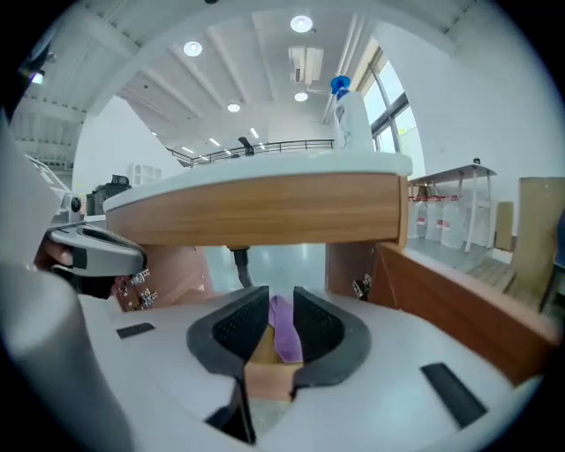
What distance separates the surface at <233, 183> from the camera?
13.7 centimeters
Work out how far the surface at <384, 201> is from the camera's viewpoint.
12.6 centimeters
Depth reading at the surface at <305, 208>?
13.5 centimeters
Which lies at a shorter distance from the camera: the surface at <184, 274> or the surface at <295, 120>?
the surface at <184, 274>
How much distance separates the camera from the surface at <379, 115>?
249.7 centimeters
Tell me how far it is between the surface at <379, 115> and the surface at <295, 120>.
427.2 centimeters
